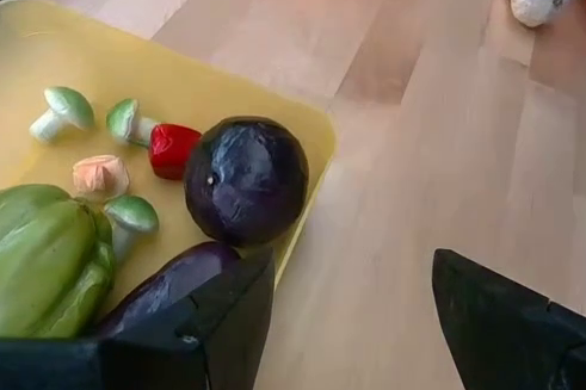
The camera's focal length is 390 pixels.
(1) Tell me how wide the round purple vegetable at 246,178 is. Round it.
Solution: ~6 centimetres
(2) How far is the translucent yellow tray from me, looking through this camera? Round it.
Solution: ~26 centimetres
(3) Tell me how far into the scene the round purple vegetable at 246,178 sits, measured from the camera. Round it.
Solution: ~18 centimetres
